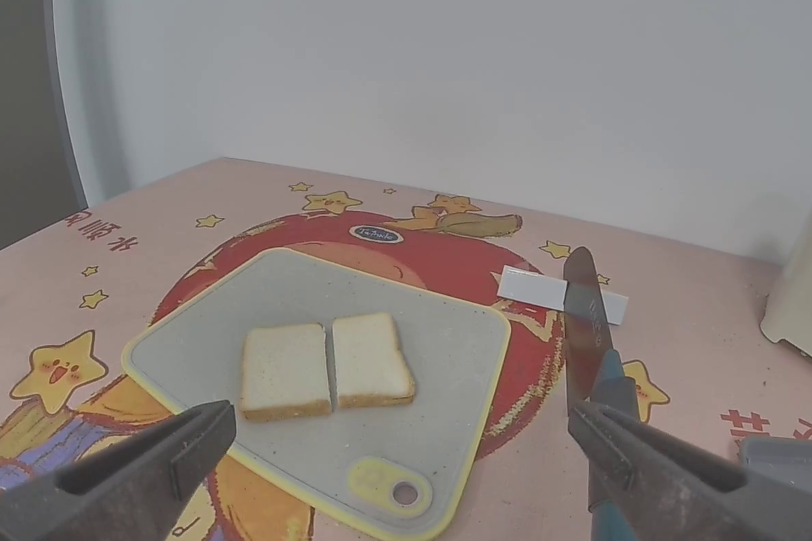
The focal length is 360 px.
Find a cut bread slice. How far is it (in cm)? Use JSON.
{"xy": [371, 378], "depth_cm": 24.4}
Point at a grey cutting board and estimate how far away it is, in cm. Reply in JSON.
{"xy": [402, 437], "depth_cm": 20.9}
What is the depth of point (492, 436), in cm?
20.5
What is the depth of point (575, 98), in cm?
43.4
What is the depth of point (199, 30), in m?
0.600
